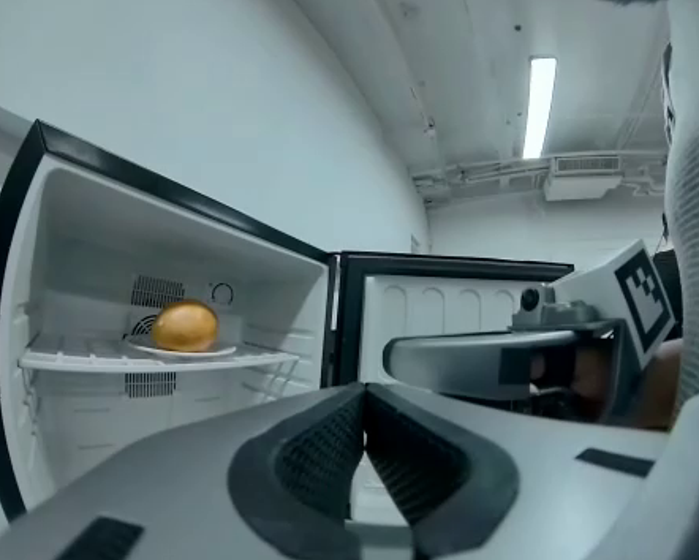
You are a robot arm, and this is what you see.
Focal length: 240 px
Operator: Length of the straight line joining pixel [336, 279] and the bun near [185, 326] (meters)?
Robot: 0.24 m
